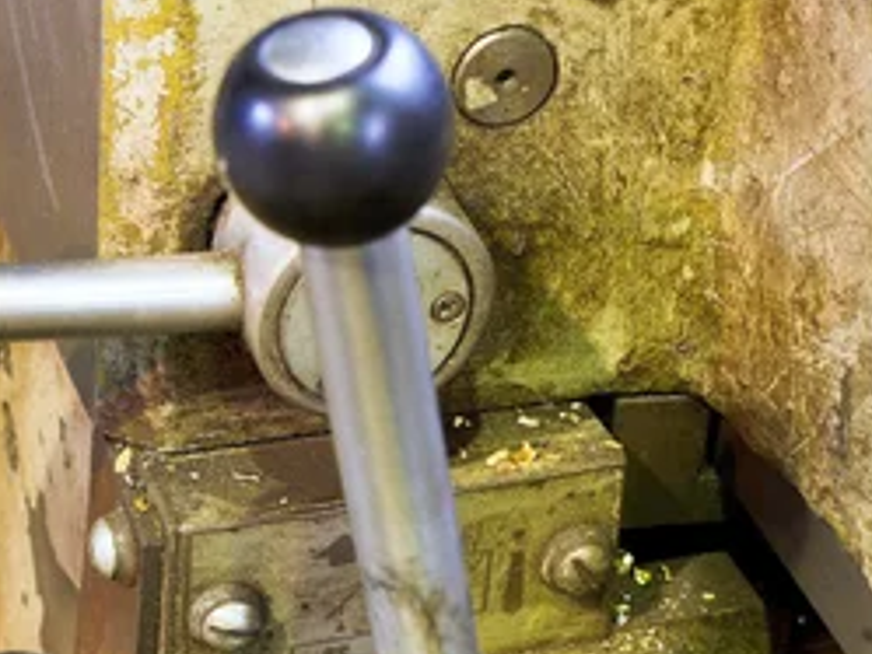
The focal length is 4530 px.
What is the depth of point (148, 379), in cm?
88.6
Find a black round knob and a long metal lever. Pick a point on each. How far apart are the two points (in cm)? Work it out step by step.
Black round knob: pixel (334, 127), depth ≈ 71.0 cm
Long metal lever: pixel (351, 211), depth ≈ 71.3 cm
Difference in the image plane ≈ 1.3 cm
Depth difference = 71.3 − 71.0 = 0.3 cm
Distance = √(difference in the image plane² + depth difference²) = √(1.3² + 0.3²) = 1.3 cm
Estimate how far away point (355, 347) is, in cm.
73.6
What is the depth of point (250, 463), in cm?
88.7
